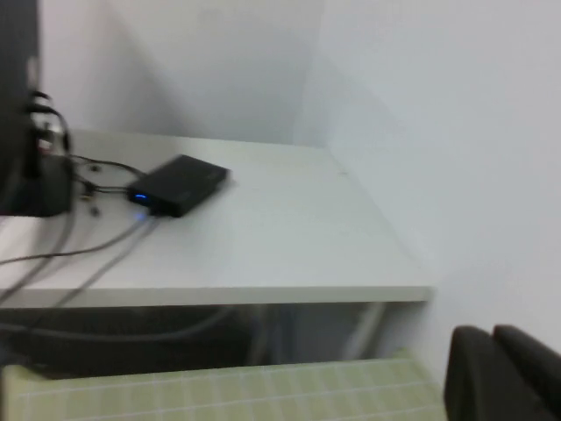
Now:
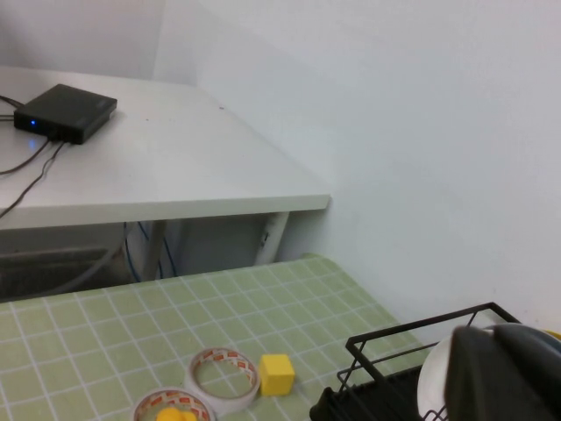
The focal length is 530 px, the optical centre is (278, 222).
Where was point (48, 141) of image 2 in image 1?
[150, 214]
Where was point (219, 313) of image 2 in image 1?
[264, 420]
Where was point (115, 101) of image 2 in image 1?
[227, 171]
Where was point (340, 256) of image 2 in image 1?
[437, 360]
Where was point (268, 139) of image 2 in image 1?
[378, 214]
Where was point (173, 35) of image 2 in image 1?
[308, 98]
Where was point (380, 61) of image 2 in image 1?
[491, 147]
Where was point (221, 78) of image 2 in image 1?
[342, 145]
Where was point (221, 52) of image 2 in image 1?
[344, 118]
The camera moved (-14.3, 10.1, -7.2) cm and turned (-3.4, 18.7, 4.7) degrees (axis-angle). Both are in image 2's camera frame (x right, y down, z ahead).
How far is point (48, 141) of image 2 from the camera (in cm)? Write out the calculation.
Match in image 1: (150, 214)
Lens distortion: small
Corrected for the turn = (150, 214) rotated by (3.4, -18.7, -4.7) degrees = (-59, 199)
Shift in x = -59 - 48 = -107 px
Pixels from centre = -59 - 278 = -337 px
Depth = (focal length × move right - pixels from centre × move ahead) / shift = (530 × (-14.3) - (-337) × (-7.2)) / (-107) = (-7579 - 2426.4) / (-107) = -10005.4 / (-107) = 93.5 cm
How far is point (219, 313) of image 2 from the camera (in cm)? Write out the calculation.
Match in image 1: (264, 420)
Lens distortion: small
Corrected for the turn = (264, 420) rotated by (3.4, -18.7, -4.7) degrees = (102, 403)
Shift in x = 102 - 219 = -117 px
Pixels from centre = 102 - 278 = -176 px
Depth = (focal length × move right - pixels from centre × move ahead) / shift = (530 × (-14.3) - (-176) × (-7.2)) / (-117) = (-7579 - 1267.2) / (-117) = -8846.2 / (-117) = 75.6 cm
